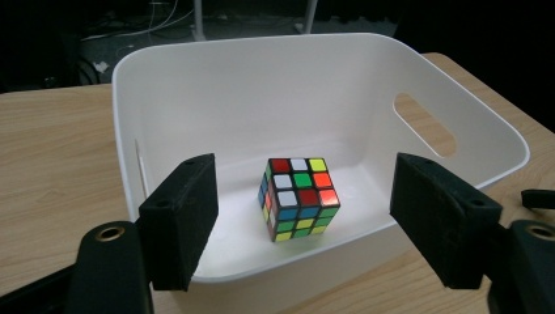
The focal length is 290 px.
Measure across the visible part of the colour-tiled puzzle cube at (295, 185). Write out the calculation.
Actual size ~ 7.6 cm
Edges: (289, 158), (306, 235)
Size in the image = sqrt((306 - 289)**2 + (235 - 158)**2) = 79 px
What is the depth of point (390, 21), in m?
2.381
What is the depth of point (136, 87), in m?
0.208
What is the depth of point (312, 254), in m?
0.121
